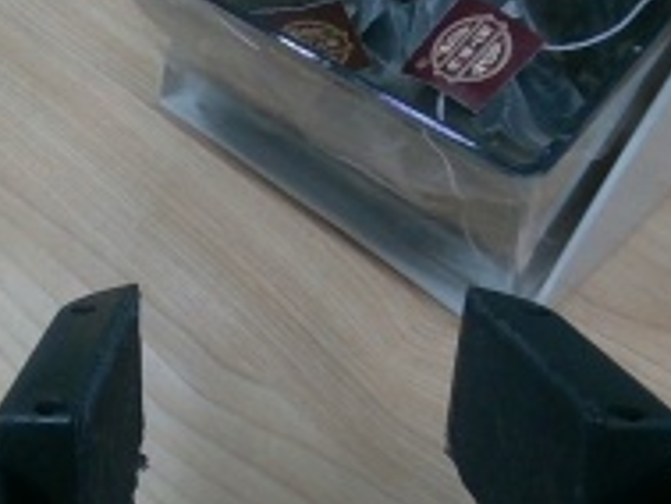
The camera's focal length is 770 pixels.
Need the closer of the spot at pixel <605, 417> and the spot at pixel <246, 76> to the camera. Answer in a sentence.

Measured from the camera, the closer of the spot at pixel <605, 417> and the spot at pixel <246, 76> is the spot at pixel <605, 417>.

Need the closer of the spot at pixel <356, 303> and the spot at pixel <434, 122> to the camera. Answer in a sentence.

Measured from the camera, the closer of the spot at pixel <356, 303> and the spot at pixel <434, 122> is the spot at pixel <434, 122>.

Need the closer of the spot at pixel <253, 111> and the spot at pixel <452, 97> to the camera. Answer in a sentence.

Measured from the camera, the closer of the spot at pixel <253, 111> and the spot at pixel <452, 97> is the spot at pixel <452, 97>.

